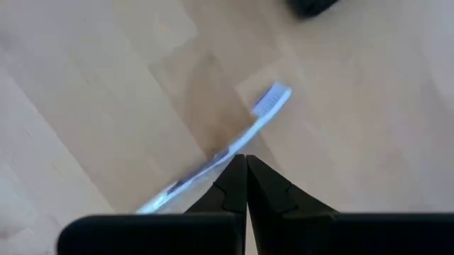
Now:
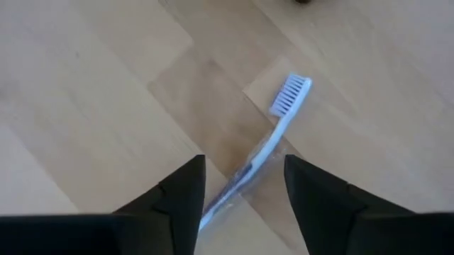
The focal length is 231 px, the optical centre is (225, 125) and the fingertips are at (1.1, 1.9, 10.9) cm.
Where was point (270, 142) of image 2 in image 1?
[247, 135]
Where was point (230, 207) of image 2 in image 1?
[205, 180]
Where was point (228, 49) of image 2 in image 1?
[228, 48]
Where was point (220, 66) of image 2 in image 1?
[218, 63]
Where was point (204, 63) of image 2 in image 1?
[204, 57]
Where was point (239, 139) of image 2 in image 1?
[222, 127]
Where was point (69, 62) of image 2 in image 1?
[74, 27]
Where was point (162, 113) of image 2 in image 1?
[161, 95]
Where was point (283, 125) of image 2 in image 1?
[260, 123]
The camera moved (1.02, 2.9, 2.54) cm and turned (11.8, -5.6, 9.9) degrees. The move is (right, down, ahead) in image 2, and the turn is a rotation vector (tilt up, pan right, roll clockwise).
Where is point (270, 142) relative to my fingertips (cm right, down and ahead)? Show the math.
In image 1: (247, 135)
Lens distortion: small
With the camera's turn undone = (247, 135) rotated by (-11.8, 5.6, -9.9) degrees = (277, 178)
Shift in y = 178 − 142 = 36 px
Pixels from centre = 178 − 125 = 53 px
Depth = (focal length × move down − pixels from centre × move ahead) ÷ shift = (231 × 2.9 − 53 × 2.54) ÷ 36 = (669.9 − 134.62) ÷ 36 = 535.28 ÷ 36 = 14.9 cm
Right of the camera = (x − centre x) × depth ÷ focal length = (270 − 225) × 14.9 ÷ 231 = 2.9 cm
Down from the camera = (y − centre y) × depth ÷ focal length = (142 − 125) × 14.9 ÷ 231 = 1.1 cm
Offset = (right, down, depth) − fingertips = (2.9, 1.1, 14.9) − (1.1, 1.9, 10.9) = (1.8, -0.8, 4.0) cm
Would closing now pinch that exact spot? no
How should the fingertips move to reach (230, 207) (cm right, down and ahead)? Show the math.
In image 1: (205, 180)
Lens distortion: small
With the camera's turn undone = (205, 180) rotated by (-11.8, 5.6, -9.9) degrees = (242, 234)
Shift in y = 234 − 207 = 27 px
Pixels from centre = 234 − 125 = 109 px
Depth = (focal length × move down − pixels from centre × move ahead) ÷ shift = (231 × 2.9 − 109 × 2.54) ÷ 27 = (669.9 − 276.86) ÷ 27 = 393.04 ÷ 27 = 14.6 cm
Right of the camera = (x − centre x) × depth ÷ focal length = (230 − 225) × 14.6 ÷ 231 = 0.3 cm
Down from the camera = (y − centre y) × depth ÷ focal length = (207 − 125) × 14.6 ÷ 231 = 5.2 cm
Offset = (right, down, depth) − fingertips = (0.3, 5.2, 14.6) − (1.1, 1.9, 10.9) = (-0.8, 3.3, 3.7) cm
Would closing now pinch that exact spot? no
